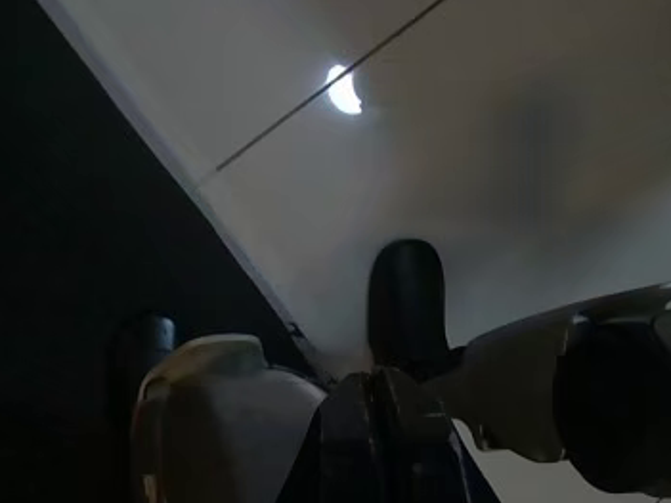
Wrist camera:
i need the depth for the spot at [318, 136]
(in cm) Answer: 63.9
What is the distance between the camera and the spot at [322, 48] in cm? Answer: 63.4
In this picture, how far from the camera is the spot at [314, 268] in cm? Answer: 65.2
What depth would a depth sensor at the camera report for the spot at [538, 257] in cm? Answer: 71.4
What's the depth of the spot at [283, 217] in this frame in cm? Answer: 63.9
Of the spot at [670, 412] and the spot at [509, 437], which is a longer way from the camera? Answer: spot at [509, 437]
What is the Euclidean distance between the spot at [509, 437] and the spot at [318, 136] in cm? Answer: 30.8
